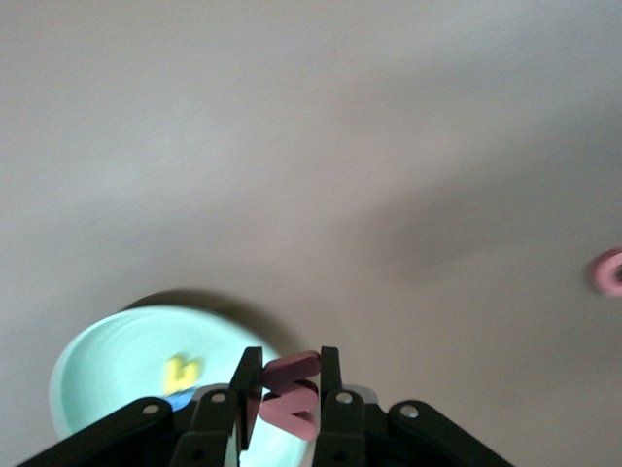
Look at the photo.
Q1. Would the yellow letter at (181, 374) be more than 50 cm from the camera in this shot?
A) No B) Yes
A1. A

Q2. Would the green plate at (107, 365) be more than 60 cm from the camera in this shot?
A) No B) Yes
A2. A

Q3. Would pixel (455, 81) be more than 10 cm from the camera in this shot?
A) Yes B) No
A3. A

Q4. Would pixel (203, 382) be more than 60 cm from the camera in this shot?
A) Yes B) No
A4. B

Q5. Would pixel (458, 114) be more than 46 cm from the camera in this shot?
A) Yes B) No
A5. B

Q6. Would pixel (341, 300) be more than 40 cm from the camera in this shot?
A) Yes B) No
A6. B

